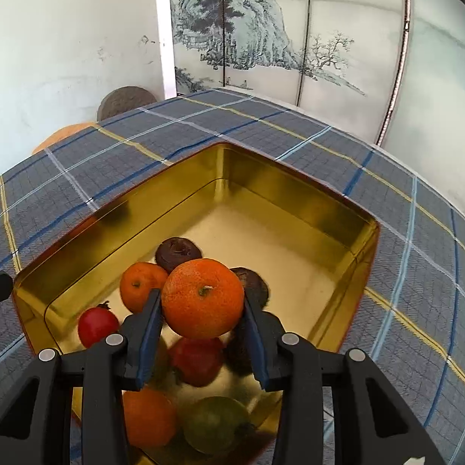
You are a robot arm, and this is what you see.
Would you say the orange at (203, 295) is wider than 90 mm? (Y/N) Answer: N.
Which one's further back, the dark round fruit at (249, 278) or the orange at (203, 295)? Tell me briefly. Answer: the dark round fruit
